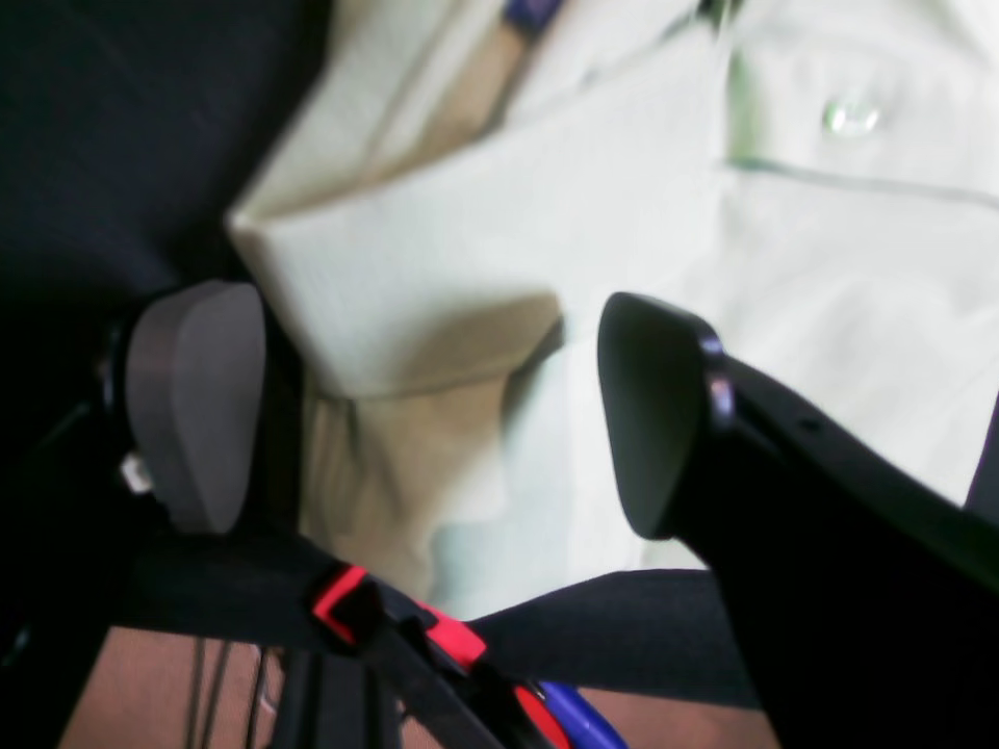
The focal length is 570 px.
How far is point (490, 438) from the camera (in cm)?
15.8
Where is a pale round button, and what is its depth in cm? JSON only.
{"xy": [850, 112], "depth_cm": 15.6}
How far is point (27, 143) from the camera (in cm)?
14.3
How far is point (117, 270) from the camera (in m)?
0.153
